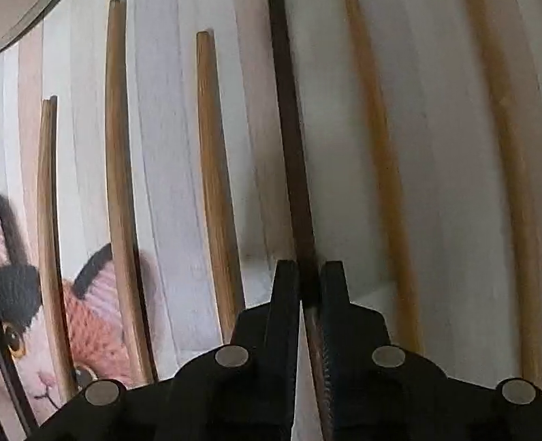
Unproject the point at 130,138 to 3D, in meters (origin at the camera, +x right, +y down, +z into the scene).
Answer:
(-0.047, -0.026, 0.131)

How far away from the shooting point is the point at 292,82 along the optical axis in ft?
0.406

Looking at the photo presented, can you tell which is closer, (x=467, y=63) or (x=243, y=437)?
(x=243, y=437)

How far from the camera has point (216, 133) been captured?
0.416ft

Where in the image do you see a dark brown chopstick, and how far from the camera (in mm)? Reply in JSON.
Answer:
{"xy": [289, 113], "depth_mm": 124}

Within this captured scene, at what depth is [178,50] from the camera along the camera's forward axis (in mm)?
126

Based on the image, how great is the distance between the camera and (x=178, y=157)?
0.129 meters

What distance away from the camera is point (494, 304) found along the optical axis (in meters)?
0.118

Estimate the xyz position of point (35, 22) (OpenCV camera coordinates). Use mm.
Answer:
(-97, -75, 135)

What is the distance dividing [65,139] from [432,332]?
0.459ft

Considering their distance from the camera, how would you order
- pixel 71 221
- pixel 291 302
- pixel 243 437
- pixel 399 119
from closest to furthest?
1. pixel 243 437
2. pixel 291 302
3. pixel 399 119
4. pixel 71 221

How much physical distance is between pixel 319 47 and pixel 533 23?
0.074m

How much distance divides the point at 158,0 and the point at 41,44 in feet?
0.173

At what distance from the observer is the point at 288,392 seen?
7.5 cm

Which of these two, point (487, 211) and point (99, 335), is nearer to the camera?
point (487, 211)

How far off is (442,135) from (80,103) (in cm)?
12.2

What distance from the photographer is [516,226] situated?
116mm

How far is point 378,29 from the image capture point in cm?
11.6
